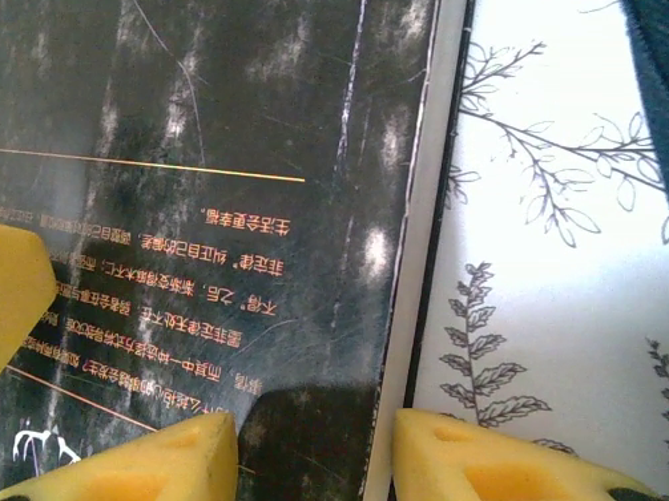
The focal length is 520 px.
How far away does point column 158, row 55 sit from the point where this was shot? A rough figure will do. About 111 mm.
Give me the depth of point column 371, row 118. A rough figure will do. About 89 mm.
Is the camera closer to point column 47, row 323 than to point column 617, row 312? No.
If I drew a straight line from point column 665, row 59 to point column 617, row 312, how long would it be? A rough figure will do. About 39 mm.
